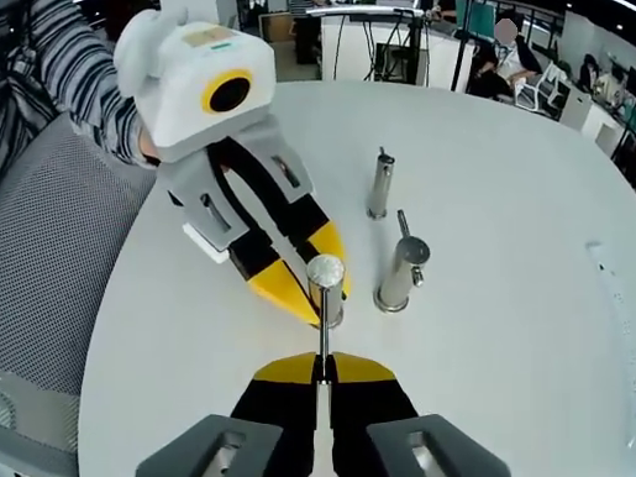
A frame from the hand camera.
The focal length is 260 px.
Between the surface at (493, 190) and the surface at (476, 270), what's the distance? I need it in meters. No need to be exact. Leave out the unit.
0.13
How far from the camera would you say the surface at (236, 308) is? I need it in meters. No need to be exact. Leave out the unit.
0.18
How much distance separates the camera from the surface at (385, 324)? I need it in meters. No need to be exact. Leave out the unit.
0.18
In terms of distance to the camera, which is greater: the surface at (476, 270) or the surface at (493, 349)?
surface at (476, 270)
